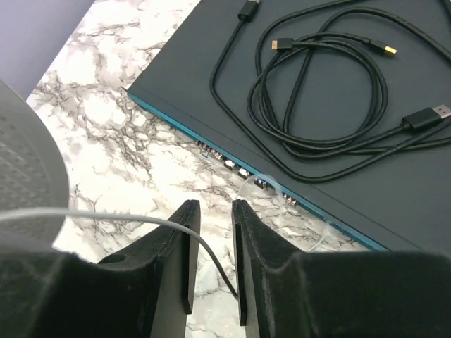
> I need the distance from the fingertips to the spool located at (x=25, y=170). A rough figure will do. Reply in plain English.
The fingertips are 9 cm from the spool located at (x=25, y=170).
